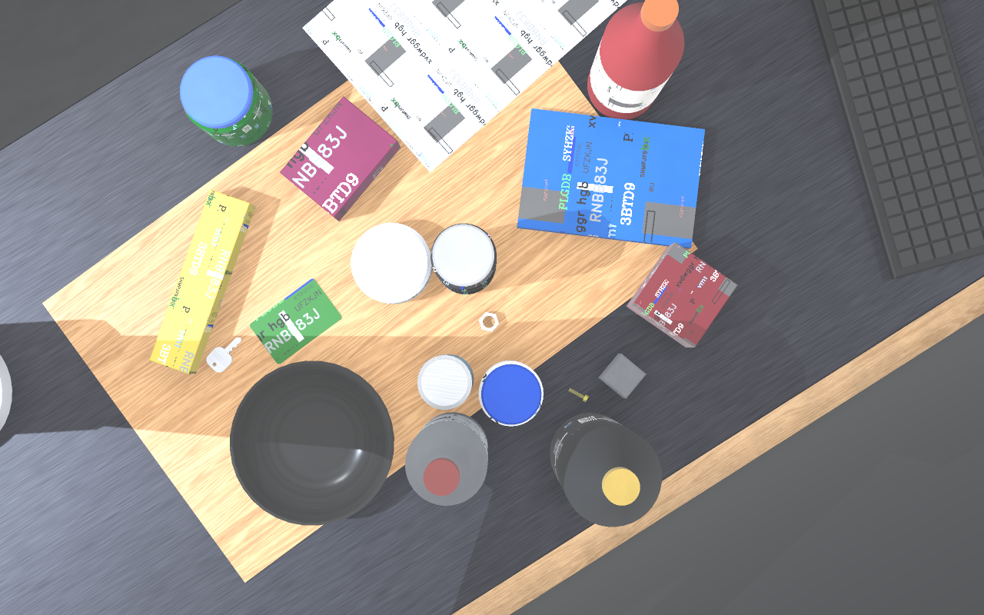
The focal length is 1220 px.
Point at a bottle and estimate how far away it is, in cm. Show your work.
Position in the image: (605, 470)
Edge pixels: (578, 512), (628, 429)
Size in the image = sqrt((628 - 578)**2 + (512 - 429)**2) = 97 px
Physical size ~ 8.5 cm
Distance from the camera = focal length * physical size / size in the image = 1220 * 8.5 / 97 = 106.9 cm
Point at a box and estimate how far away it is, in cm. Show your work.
Position in the image: (202, 283)
Edge pixels: (172, 367), (233, 197)
Size in the image = sqrt((233 - 172)**2 + (367 - 197)**2) = 181 px
Physical size ~ 18.9 cm
Distance from the camera = focal length * physical size / size in the image = 1220 * 18.9 / 181 = 127.4 cm
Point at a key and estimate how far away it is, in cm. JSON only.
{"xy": [222, 356], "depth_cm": 131.3}
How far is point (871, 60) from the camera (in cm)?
131.2
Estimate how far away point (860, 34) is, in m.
1.313
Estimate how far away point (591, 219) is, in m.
1.308
